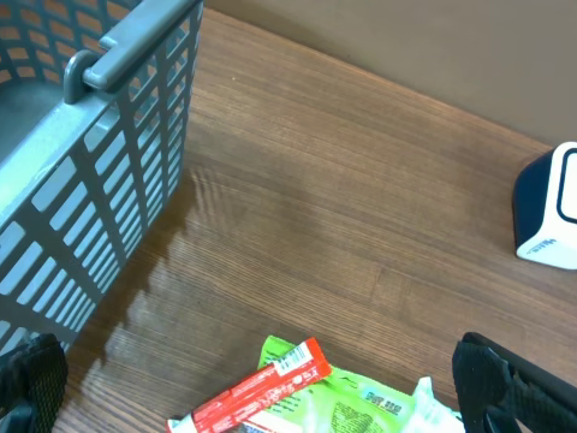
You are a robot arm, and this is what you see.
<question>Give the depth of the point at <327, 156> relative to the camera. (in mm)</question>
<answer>~493 mm</answer>
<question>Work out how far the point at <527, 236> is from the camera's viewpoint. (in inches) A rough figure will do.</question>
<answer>~18 in</answer>
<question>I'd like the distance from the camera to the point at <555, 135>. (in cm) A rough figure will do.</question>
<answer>~56 cm</answer>
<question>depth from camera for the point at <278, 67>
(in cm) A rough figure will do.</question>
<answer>~54 cm</answer>
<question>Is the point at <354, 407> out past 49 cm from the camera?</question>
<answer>no</answer>
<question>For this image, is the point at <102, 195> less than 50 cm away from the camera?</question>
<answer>yes</answer>
